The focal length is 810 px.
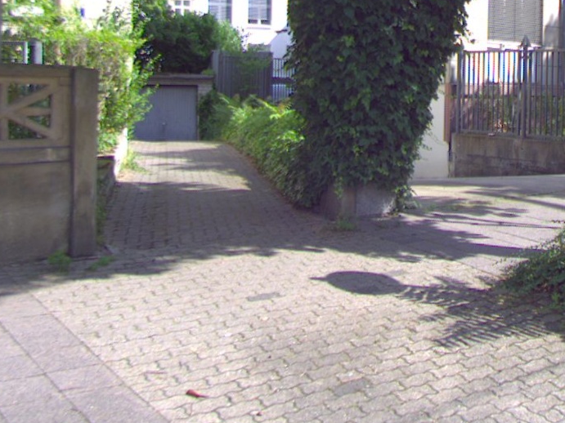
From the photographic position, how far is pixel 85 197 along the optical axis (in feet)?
21.4

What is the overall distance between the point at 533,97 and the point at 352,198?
30.9 feet

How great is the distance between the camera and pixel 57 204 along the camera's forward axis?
6.45 m

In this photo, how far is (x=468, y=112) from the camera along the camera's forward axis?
17.3 meters

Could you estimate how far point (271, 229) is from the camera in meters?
7.54

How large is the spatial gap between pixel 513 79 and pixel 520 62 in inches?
123

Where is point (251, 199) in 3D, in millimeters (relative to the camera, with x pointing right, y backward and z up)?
(-325, -9356, 138)

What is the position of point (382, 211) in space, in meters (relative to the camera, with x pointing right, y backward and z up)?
(1.02, -8.26, 0.00)

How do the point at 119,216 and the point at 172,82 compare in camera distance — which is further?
the point at 172,82

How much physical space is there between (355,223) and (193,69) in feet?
97.7

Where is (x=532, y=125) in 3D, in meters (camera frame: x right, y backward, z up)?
(6.11, -19.16, 1.98)

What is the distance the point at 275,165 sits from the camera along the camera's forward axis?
35.3 feet

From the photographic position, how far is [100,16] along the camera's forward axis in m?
12.5

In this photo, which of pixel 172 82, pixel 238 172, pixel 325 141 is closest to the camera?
pixel 325 141

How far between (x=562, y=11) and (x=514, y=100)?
15.6 ft

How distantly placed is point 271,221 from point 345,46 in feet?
5.88

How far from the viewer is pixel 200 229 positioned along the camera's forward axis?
24.7 feet

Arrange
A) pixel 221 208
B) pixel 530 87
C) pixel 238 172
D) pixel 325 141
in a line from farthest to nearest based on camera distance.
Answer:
pixel 530 87 → pixel 238 172 → pixel 221 208 → pixel 325 141

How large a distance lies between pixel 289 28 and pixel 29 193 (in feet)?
9.79

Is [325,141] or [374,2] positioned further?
[325,141]

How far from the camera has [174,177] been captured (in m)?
11.2

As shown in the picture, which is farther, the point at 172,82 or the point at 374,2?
the point at 172,82

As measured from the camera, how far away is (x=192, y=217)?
8164mm
